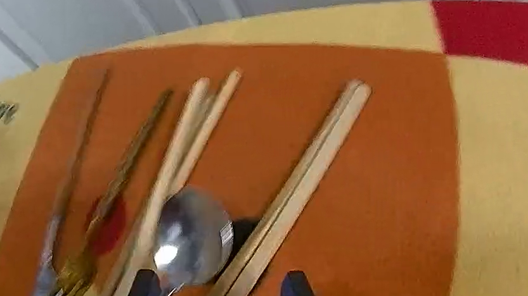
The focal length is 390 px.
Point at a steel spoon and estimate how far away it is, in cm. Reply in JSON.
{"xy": [193, 235], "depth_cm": 15.8}
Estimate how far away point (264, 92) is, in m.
0.20
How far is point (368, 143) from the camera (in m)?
0.17
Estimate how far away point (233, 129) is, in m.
0.20
